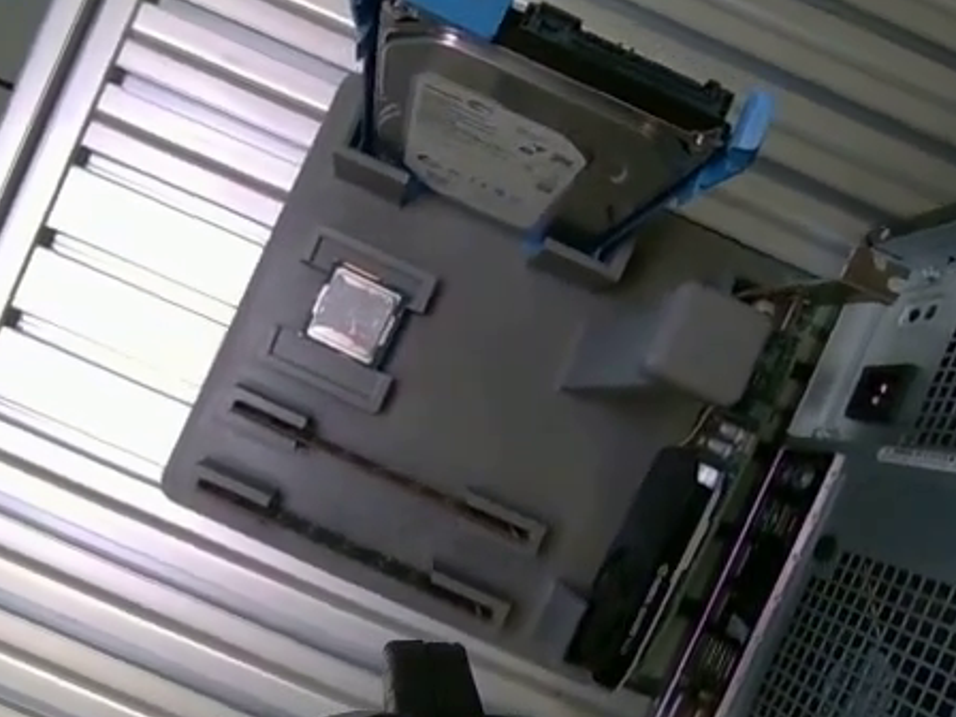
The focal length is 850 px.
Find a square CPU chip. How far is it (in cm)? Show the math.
Pixel: (353, 323)
Edge pixels: (319, 296), (392, 333)
Size in the image = sqrt((392 - 319)^2 + (333 - 296)^2) = 82 px
Actual size: about 3.4 cm
Depth = focal length * actual size / size in the image = 850 * 3.4 / 82 = 35.2 cm
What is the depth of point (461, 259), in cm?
37.0
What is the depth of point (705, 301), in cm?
23.5
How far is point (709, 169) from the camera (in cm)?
23.9
